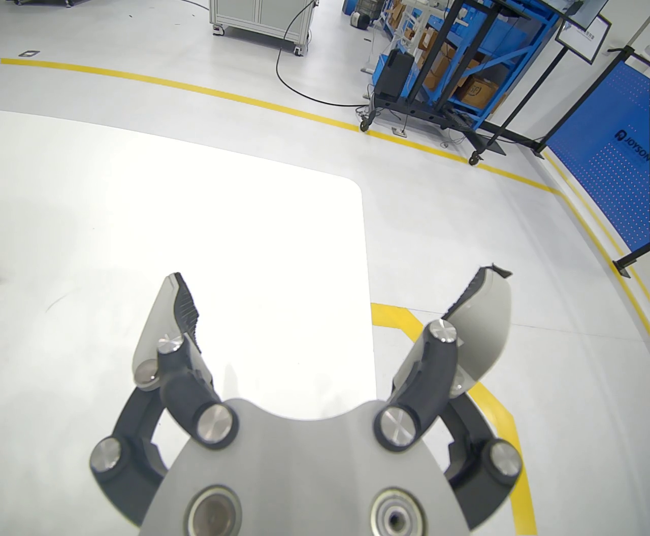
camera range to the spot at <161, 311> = 0.092 m.
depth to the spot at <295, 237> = 0.347 m.
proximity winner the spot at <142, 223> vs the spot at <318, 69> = The spot at <142, 223>.
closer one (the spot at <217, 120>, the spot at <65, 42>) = The spot at <217, 120>.
